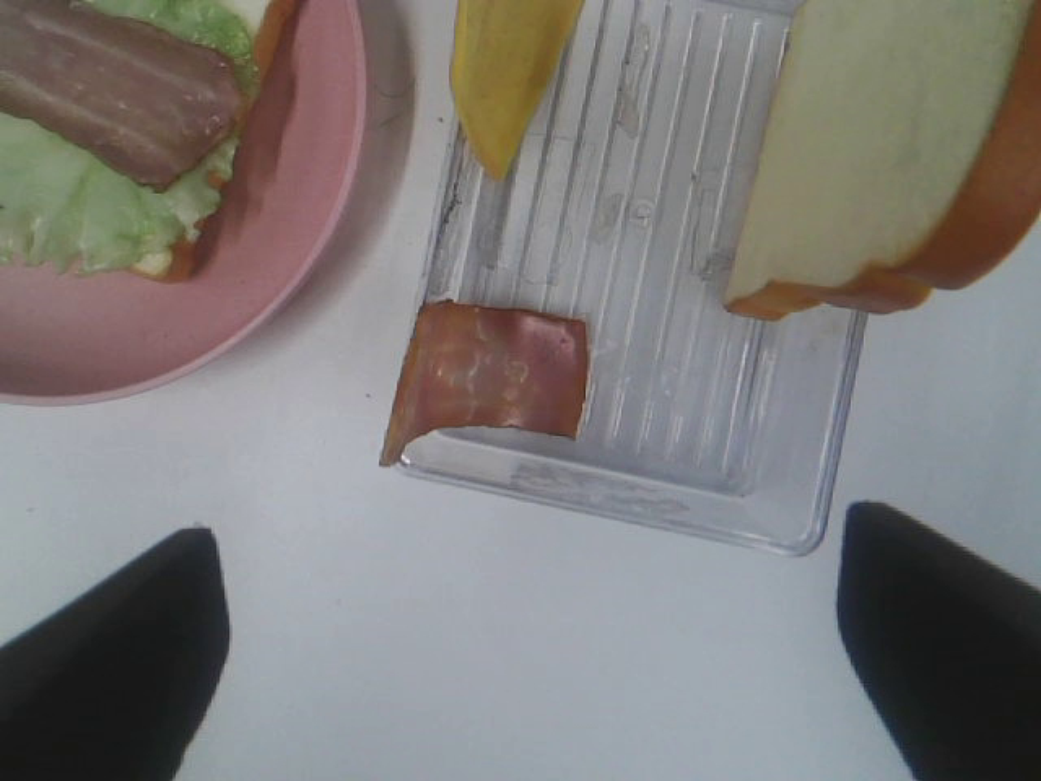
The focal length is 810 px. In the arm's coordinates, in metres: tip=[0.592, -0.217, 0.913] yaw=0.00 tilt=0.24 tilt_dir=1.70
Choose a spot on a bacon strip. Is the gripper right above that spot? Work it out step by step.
Bacon strip: pixel (139, 96)
Going straight down, the gripper lands at: (523, 389)
Offset right in the picture ~ -0.126 m
Offset up in the picture ~ 0.096 m
Picture right, in the arm's axes = (cos(yaw), sin(yaw)) = (cos(0.00), sin(0.00)) = (1.000, 0.000)
Picture up, in the arm's axes = (-sin(yaw), cos(yaw)) = (0.000, 1.000)
Move = offset right * picture right + offset up * picture up = -0.126 * (1.000, 0.000) + 0.096 * (0.000, 1.000) = (-0.126, 0.096) m
Goal = tip + move = (0.592, -0.217) + (-0.126, 0.096) = (0.466, -0.121) m
Length of the move = sqrt((-0.126)**2 + 0.096**2) = 0.158 m
Lined up (within 0.02 m)? 0.158 >= 0.02, so no
